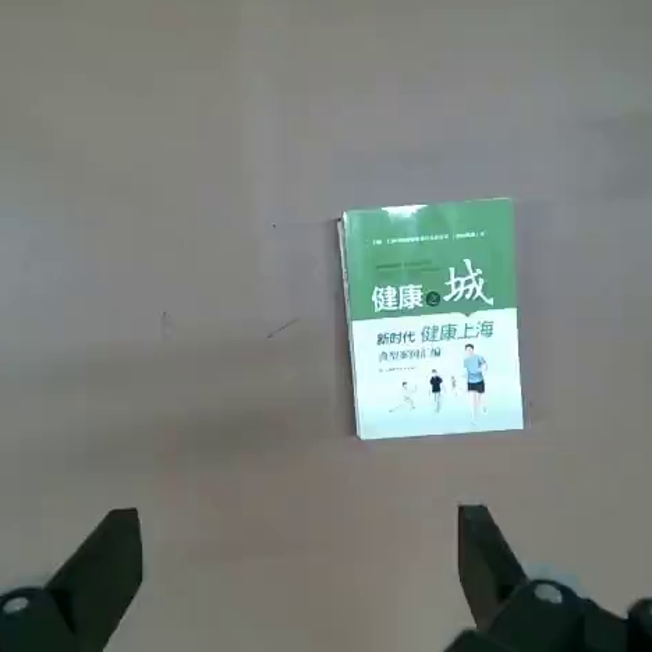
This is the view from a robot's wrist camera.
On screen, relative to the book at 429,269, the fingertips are lower.
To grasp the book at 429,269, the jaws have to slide right.
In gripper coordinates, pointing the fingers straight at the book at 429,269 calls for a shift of 0.106 m to the right and 0.060 m up.
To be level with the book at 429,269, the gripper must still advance 0.408 m.
